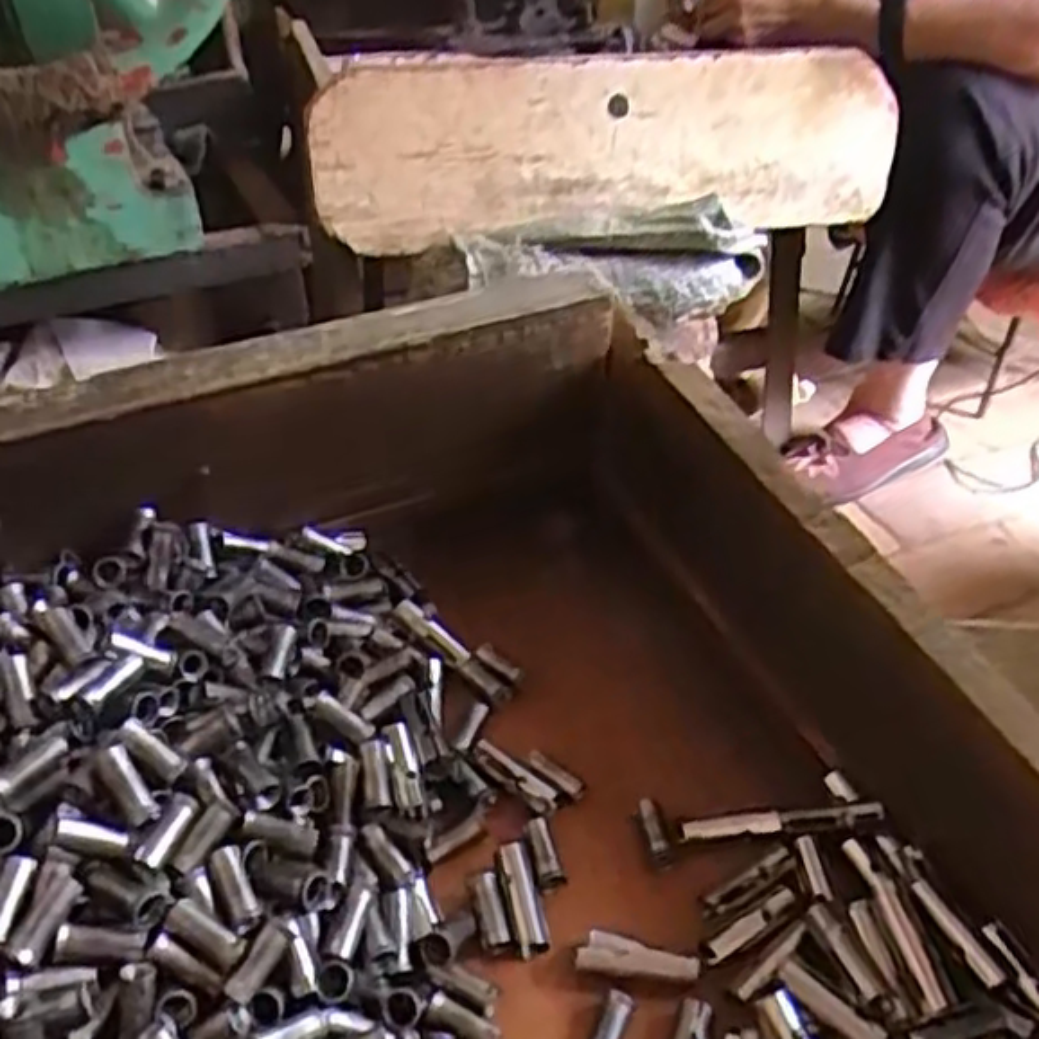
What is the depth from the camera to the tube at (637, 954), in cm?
35.3
